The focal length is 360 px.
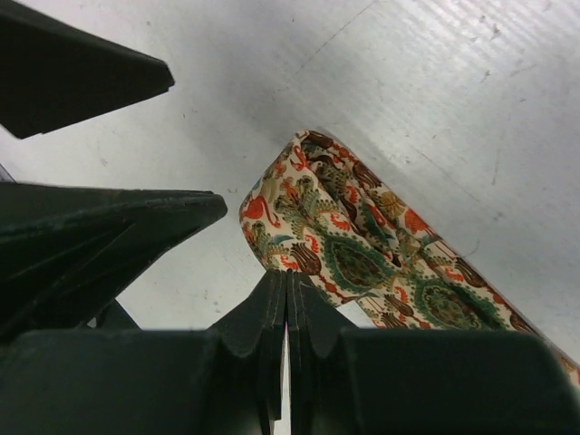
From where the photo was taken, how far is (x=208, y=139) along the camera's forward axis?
0.244 metres

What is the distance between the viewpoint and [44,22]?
0.442 ft

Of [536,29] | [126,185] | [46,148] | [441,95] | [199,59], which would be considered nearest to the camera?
[536,29]

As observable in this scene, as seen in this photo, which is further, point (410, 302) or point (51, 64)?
point (410, 302)

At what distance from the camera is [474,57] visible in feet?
0.502

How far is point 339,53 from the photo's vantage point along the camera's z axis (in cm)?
18.2

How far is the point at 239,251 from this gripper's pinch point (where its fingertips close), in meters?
0.116

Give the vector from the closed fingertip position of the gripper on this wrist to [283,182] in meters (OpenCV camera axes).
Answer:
(0.001, -0.035, 0.021)

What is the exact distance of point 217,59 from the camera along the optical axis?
22.1 centimetres

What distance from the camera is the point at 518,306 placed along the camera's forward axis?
17.4 cm

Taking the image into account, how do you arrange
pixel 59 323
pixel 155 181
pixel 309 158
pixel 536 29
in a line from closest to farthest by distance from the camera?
pixel 59 323 → pixel 536 29 → pixel 309 158 → pixel 155 181

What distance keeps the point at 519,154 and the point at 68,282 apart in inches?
7.29

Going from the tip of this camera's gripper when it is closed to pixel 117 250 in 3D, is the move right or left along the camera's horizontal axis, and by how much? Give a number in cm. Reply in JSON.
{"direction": "left", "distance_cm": 5.4}

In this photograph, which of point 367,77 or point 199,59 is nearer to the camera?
point 367,77

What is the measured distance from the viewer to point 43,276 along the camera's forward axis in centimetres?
10.6

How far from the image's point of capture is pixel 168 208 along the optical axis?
0.116 metres

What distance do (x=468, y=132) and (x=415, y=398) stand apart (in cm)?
16.3

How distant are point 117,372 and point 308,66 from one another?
190 mm

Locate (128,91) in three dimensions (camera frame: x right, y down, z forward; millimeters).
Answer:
(-74, -58, 165)

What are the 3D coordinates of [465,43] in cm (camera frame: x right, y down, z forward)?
(7.7, -7.5, 15.3)

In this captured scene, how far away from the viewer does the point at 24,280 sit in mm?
103

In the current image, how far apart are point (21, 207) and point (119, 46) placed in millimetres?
95

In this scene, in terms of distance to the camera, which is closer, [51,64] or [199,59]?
[51,64]

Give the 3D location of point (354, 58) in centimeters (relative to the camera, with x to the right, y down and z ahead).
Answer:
(3.4, -7.9, 17.9)

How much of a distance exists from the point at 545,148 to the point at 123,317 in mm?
388

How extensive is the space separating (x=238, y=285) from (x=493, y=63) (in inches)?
8.28

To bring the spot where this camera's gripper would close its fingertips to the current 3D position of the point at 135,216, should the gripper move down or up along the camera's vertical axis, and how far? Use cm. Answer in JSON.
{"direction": "up", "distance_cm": 1.9}
